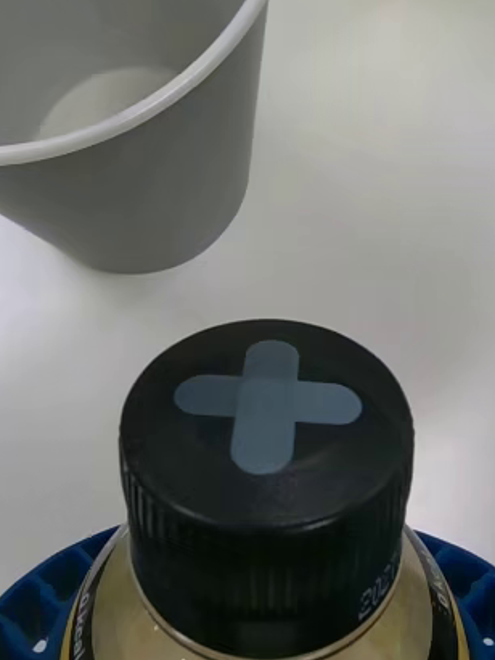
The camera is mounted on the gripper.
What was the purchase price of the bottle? The photo cannot show its price.
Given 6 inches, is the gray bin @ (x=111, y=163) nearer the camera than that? No.
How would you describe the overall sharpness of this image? The image is somewhat soft, with fine details slightly smoothed.
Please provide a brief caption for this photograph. A black-capped bottle near a gray cup
